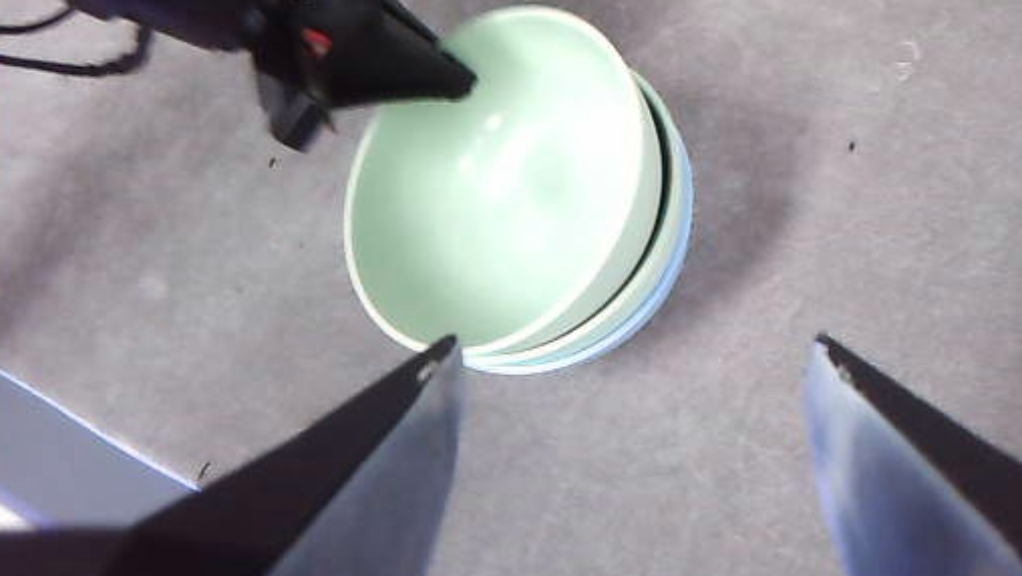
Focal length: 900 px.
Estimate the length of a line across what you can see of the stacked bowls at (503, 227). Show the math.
Actual size: about 13.3 cm
Edge pixels: (397, 342), (640, 79)
Apparent size = sqrt((640 - 397)^2 + (342 - 79)^2) = 358 px
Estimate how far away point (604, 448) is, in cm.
38.1
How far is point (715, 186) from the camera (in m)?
0.421
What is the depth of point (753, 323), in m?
0.390
